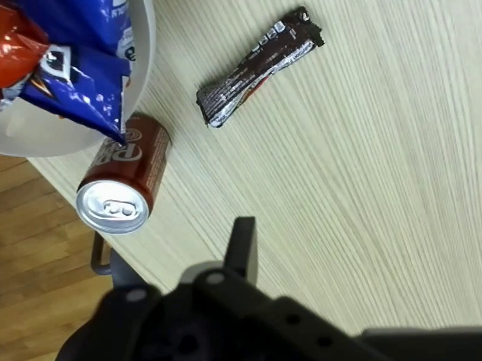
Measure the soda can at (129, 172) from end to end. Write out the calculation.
Real size ≈ 11.2 cm
Edges: (97, 230), (159, 121)
Size in pixels = √((159 − 97)² + (230 − 121)²) = 125 px
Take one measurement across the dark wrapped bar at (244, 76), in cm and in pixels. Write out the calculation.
Real size ≈ 12.1 cm
Edges: (201, 111), (313, 22)
Size in pixels = √((313 − 201)² + (111 − 22)²) = 143 px
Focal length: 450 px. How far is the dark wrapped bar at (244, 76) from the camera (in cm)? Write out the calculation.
Distance from the camera = focal length × real size / size in pixels = 450 × 12.1 / 143 = 38.1 cm
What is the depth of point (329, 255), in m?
0.530
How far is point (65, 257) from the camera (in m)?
1.545
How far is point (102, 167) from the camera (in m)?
0.347
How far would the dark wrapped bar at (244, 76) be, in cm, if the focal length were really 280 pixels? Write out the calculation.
Distance from the camera = focal length × real size / size in pixels = 280 × 12.1 / 143 = 23.7 cm
